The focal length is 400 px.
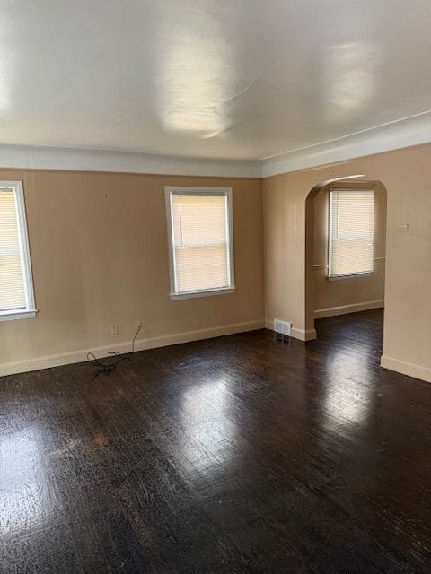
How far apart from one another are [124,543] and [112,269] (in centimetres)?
345

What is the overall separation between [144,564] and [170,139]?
368 cm

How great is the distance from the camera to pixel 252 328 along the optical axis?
624 cm

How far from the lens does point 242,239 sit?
5.97m

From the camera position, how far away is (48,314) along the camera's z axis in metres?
4.71

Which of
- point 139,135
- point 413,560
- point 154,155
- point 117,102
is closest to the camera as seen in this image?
point 413,560

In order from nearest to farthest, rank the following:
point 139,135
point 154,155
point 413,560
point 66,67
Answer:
point 413,560 < point 66,67 < point 139,135 < point 154,155

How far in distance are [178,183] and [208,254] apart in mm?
1067

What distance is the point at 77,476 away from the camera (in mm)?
2652

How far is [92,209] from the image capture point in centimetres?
482

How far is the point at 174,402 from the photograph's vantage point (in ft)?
12.3

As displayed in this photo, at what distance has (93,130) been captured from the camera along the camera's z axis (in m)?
3.72

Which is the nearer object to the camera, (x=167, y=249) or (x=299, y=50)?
(x=299, y=50)

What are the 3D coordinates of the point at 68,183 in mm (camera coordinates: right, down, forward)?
(-1715, -1211, 4656)

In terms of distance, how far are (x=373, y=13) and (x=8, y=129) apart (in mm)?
3140

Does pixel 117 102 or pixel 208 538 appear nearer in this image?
pixel 208 538

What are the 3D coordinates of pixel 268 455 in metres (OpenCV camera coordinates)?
(0.38, 1.19, 2.82)

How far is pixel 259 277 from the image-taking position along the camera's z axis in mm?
6230

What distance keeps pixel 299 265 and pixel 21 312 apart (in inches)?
141

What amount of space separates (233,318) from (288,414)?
2726 mm

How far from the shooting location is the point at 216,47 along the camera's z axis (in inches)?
81.3

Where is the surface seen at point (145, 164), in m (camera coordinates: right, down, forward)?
(-0.89, -1.55, 5.05)
